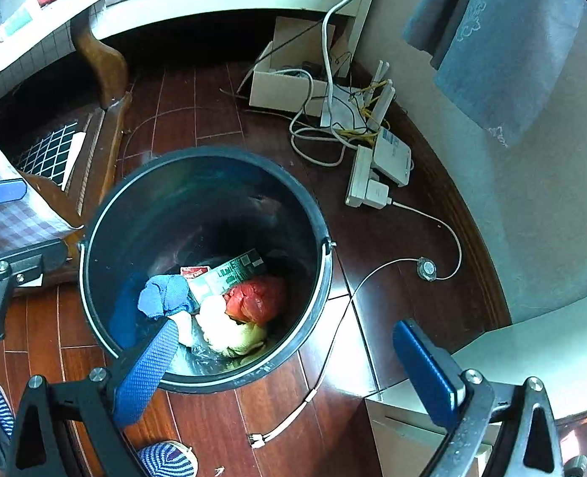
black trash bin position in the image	(112, 208)
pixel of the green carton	(230, 274)
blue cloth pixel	(165, 299)
